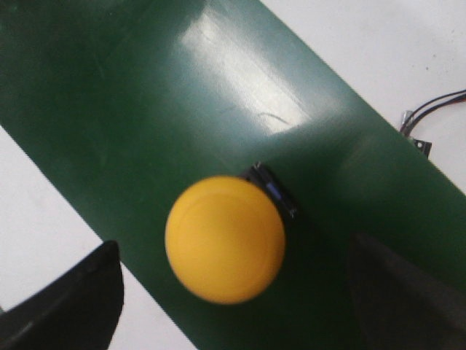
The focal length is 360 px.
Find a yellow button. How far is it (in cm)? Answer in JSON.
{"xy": [226, 231], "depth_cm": 11.9}
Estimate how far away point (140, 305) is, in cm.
27.4
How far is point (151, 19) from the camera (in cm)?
19.2
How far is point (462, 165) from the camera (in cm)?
22.9
